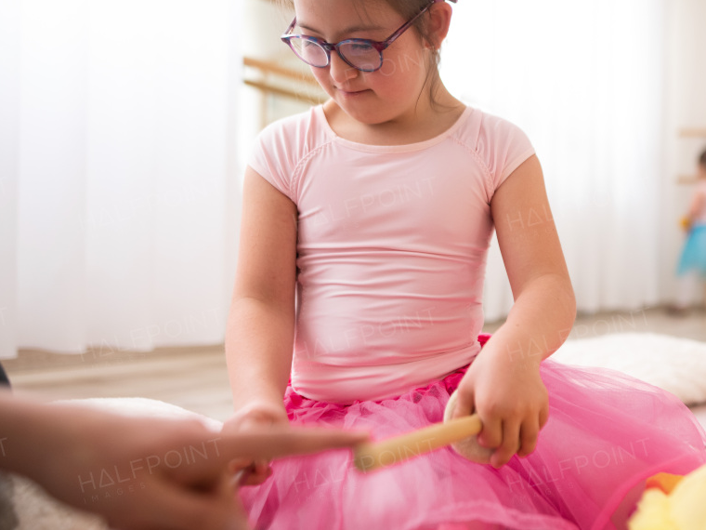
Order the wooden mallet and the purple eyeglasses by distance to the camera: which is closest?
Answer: That's the wooden mallet.
